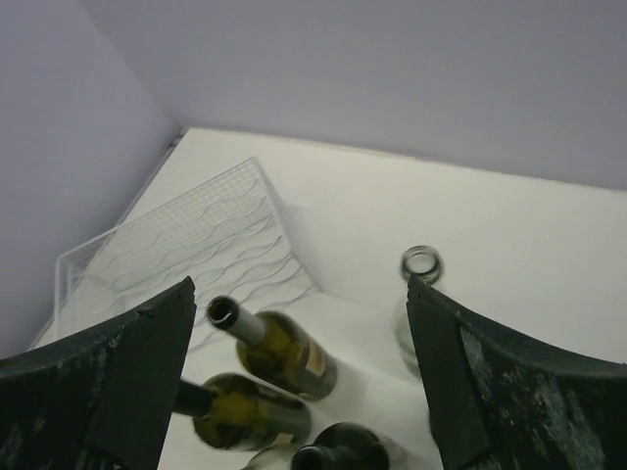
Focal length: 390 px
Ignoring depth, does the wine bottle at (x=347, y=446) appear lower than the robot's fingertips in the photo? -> yes
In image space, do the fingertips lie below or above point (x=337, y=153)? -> below
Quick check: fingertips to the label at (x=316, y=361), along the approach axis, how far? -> 9.9cm
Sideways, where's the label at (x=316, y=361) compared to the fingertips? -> right by 0.8cm
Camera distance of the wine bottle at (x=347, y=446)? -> 32.2cm
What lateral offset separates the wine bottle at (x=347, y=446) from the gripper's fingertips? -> right by 3.2cm
